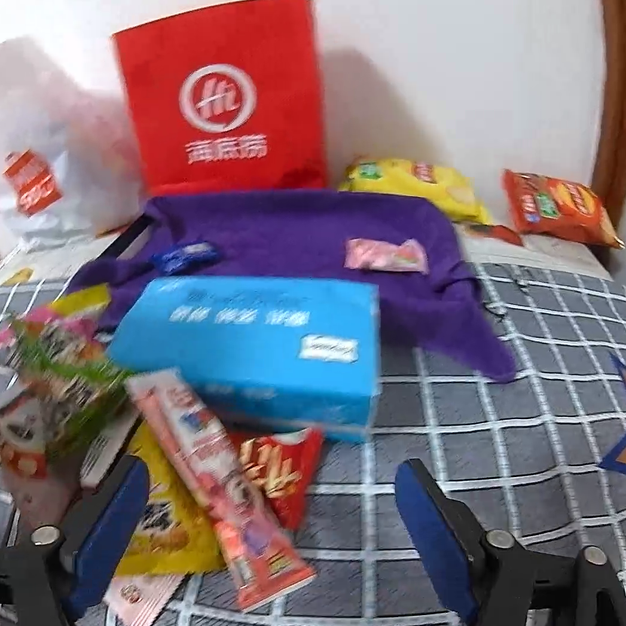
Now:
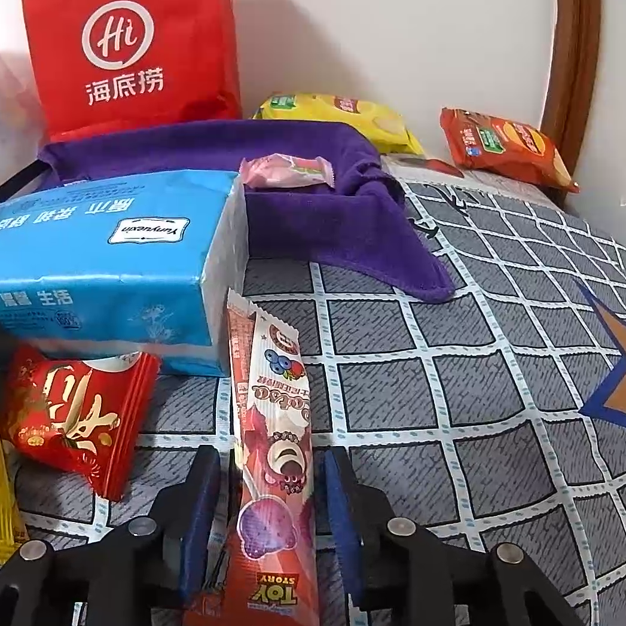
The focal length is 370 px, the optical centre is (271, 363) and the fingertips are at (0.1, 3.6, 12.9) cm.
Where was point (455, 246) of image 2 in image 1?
[518, 330]
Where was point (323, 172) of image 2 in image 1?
[418, 261]
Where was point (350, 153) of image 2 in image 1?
[437, 244]
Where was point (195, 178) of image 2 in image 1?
[343, 292]
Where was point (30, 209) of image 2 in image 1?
[203, 302]
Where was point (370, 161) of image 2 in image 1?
[456, 259]
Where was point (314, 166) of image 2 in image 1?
[410, 254]
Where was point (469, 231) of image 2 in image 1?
[528, 311]
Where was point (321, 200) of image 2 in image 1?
[426, 305]
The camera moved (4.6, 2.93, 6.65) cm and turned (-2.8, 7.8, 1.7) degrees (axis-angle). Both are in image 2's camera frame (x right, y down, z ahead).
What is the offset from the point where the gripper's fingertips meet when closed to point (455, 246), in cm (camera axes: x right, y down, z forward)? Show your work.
Same point in image 1: (518, 330)
Lens distortion: too large to triangulate
Estimated depth: about 20.8 cm
Right of the camera: about 11.9 cm
Down from the camera: about -7.6 cm
From the fingertips = (right, down, depth) - fingertips = (11.9, -7.6, 20.8) - (0.1, 3.6, 12.9) = (11.8, -11.2, 7.9) cm
Between the fingers? no
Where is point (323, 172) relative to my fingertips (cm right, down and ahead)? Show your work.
Same point in image 1: (418, 261)
Lens distortion: too large to triangulate
Estimated depth: about 23.9 cm
Right of the camera: about 3.8 cm
Down from the camera: about -13.8 cm
From the fingertips = (right, down, depth) - fingertips = (3.8, -13.8, 23.9) - (0.1, 3.6, 12.9) = (3.7, -17.4, 11.0) cm
Between the fingers? no
